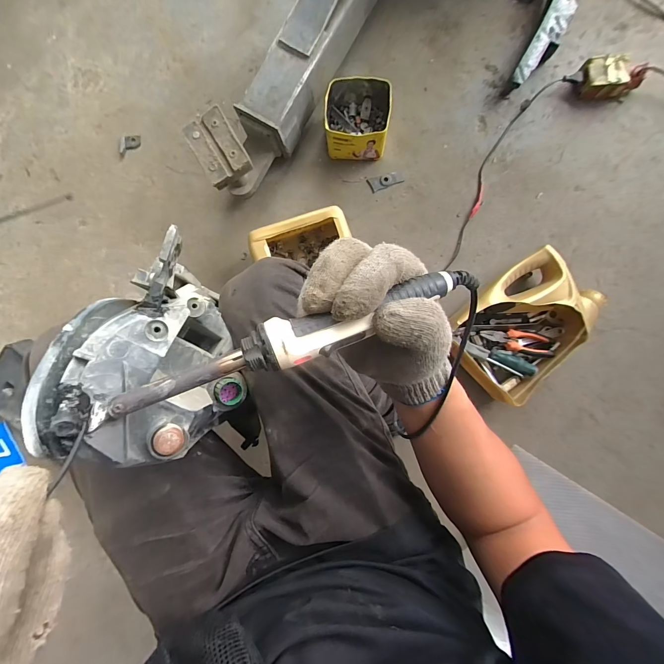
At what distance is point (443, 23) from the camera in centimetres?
74.9

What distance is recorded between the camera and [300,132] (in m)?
0.72

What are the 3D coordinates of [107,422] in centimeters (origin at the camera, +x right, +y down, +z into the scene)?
(-12.7, 5.1, 18.0)

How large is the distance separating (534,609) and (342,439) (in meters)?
0.19

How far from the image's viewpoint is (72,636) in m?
0.94

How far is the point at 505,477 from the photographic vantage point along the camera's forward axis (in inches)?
11.60

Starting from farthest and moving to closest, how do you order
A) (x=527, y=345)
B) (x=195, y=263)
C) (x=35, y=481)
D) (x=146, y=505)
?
(x=195, y=263) → (x=527, y=345) → (x=146, y=505) → (x=35, y=481)

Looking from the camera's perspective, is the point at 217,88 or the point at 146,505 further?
the point at 217,88

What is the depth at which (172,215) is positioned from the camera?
0.75 m

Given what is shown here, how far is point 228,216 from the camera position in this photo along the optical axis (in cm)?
74.4

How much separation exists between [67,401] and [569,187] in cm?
95.3

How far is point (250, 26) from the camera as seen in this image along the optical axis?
0.76 meters

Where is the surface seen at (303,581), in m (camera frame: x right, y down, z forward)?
(-0.027, 0.236, 0.302)

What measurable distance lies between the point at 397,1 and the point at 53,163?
91.3 centimetres

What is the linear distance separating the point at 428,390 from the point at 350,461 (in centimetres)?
11.9

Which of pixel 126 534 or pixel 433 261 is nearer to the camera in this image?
pixel 126 534

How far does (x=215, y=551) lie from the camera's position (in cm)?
32.8

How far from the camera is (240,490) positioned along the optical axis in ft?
1.23

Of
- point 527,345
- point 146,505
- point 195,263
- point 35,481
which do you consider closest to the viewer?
point 35,481

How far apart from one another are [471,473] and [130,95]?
3.425 feet

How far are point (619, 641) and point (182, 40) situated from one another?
118.7 cm

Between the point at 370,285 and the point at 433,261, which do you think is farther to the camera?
the point at 433,261

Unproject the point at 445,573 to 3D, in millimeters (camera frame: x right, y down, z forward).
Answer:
(123, 262, 345)
